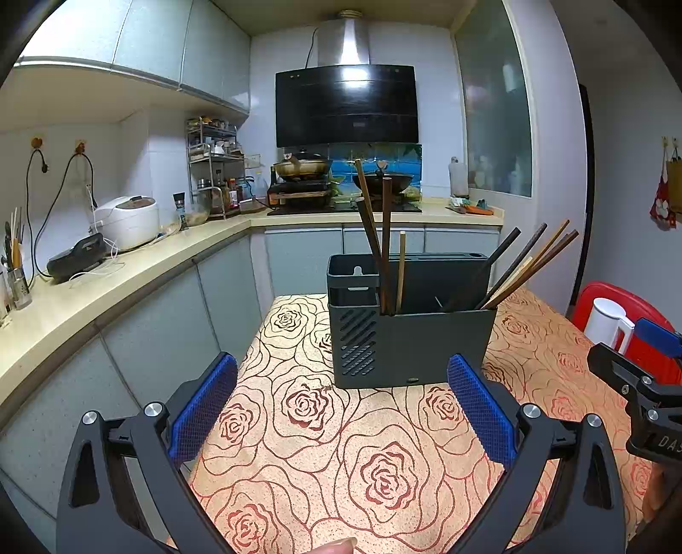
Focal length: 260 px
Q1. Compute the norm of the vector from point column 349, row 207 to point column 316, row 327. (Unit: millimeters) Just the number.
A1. 904

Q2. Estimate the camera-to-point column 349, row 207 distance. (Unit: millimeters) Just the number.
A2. 1258

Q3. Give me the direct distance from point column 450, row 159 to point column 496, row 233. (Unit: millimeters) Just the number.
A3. 672

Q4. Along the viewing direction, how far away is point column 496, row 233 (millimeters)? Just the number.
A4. 1067

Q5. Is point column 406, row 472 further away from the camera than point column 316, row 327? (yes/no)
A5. no

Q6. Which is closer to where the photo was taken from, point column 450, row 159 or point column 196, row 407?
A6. point column 196, row 407

